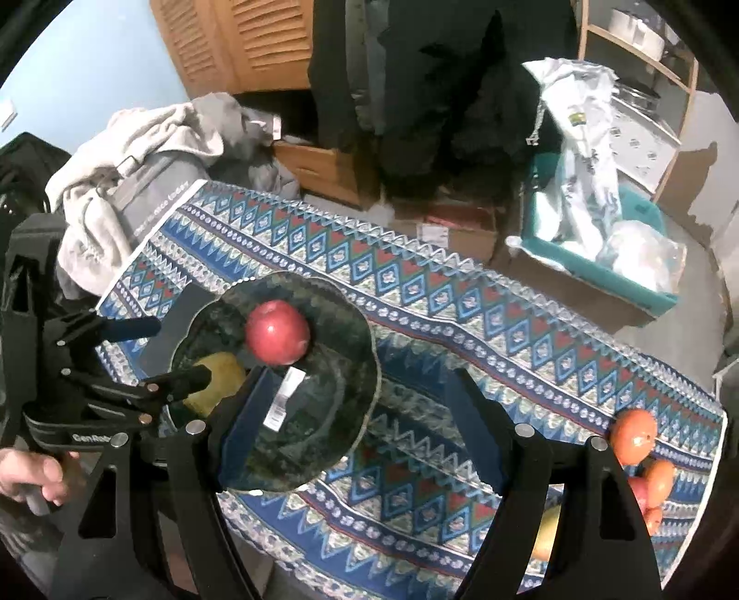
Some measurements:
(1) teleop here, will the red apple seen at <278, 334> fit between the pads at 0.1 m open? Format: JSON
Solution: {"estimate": true}
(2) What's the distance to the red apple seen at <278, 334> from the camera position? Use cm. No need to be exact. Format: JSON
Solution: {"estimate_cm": 28}
